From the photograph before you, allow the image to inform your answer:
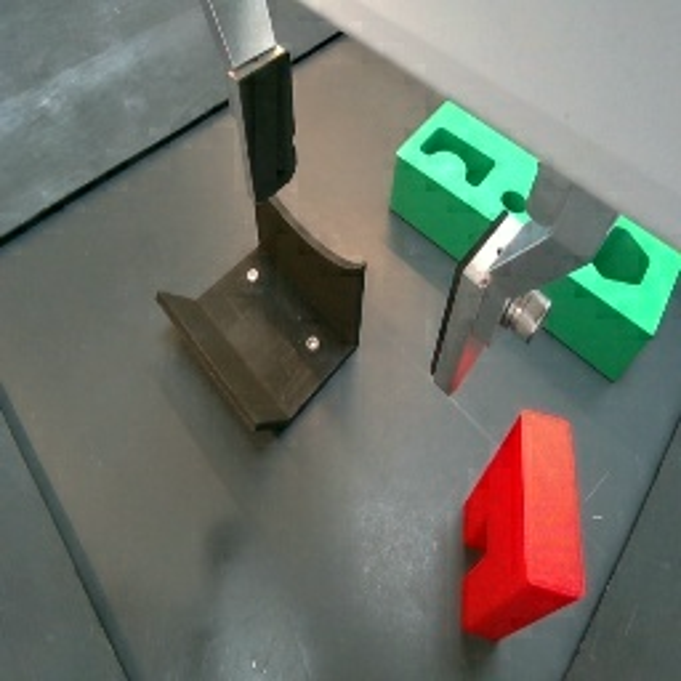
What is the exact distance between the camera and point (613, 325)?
1.016 ft

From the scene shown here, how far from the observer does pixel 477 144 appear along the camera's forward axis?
15.11 inches

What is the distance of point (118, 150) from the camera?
1.415 ft

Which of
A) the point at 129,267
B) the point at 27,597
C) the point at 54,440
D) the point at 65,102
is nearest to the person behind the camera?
the point at 27,597

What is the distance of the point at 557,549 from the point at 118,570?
0.837ft

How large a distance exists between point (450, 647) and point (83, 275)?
1.216 ft

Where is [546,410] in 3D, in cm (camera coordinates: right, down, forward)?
(16.7, 4.1, 32.1)

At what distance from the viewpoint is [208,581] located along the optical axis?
0.865 ft

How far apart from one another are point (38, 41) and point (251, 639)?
0.446m

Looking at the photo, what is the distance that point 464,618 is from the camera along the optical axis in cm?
25.4

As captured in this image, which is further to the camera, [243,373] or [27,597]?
[243,373]

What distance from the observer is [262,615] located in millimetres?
256

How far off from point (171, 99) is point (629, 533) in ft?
1.689

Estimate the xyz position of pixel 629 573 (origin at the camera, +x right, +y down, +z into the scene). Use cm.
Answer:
(18.5, 10.9, 25.6)

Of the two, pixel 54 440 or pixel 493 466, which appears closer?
pixel 493 466

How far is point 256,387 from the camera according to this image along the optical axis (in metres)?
0.310

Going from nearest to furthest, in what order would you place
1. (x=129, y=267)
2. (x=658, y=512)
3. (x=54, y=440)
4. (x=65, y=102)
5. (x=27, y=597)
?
(x=27, y=597) < (x=658, y=512) < (x=54, y=440) < (x=129, y=267) < (x=65, y=102)

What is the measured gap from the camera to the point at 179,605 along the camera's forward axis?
0.257 m

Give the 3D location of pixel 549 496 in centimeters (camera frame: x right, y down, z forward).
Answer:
(9.9, 5.4, 18.9)

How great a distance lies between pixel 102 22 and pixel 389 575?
47.1cm

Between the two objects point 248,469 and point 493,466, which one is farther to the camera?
point 248,469

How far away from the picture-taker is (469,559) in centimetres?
27.2

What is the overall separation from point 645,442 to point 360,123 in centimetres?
36.1
